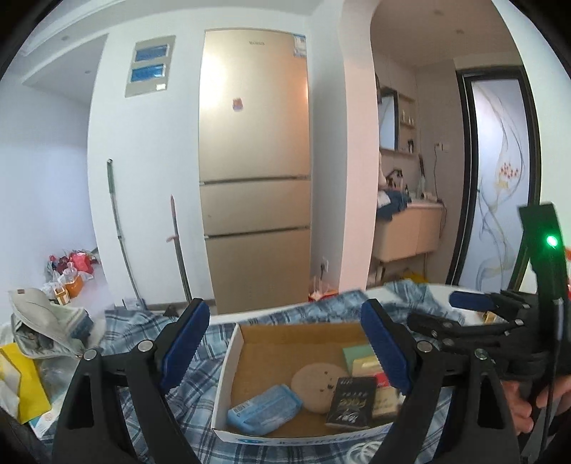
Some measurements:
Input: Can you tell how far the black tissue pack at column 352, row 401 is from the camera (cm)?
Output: 17.9 centimeters
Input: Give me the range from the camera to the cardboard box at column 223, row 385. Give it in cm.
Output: 20.9 centimeters
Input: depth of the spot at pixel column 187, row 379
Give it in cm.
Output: 23.6 centimeters
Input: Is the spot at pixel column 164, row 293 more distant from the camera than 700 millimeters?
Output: yes
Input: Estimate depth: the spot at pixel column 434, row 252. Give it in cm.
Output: 180.1 centimeters
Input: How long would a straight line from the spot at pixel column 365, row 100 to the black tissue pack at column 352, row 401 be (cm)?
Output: 140.2 centimeters
